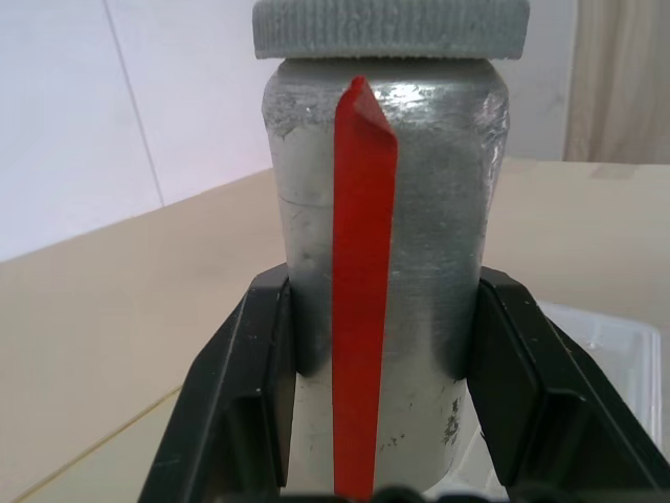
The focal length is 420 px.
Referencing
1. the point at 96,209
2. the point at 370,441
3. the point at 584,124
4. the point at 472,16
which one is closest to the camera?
the point at 472,16

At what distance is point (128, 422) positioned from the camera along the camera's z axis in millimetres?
236

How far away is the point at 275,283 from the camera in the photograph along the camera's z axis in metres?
0.082

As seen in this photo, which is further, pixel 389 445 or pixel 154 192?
pixel 154 192

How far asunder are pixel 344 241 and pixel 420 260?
1.4 centimetres

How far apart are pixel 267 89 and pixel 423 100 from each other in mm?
26

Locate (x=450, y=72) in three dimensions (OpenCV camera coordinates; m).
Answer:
(0.017, -0.027, 0.061)

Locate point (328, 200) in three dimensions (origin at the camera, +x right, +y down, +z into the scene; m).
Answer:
(-0.001, -0.008, 0.066)

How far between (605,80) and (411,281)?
1.138m

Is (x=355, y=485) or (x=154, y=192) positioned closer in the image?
(x=355, y=485)

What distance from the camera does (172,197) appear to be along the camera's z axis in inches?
25.92

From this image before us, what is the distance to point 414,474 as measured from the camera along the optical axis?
9.1 cm

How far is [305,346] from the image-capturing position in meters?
0.084

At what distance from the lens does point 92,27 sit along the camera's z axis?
21.26 inches

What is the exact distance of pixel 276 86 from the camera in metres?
0.067

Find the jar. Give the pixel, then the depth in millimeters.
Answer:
[419, 210], 65 millimeters

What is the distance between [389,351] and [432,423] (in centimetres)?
2.3

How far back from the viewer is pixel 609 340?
0.788 feet
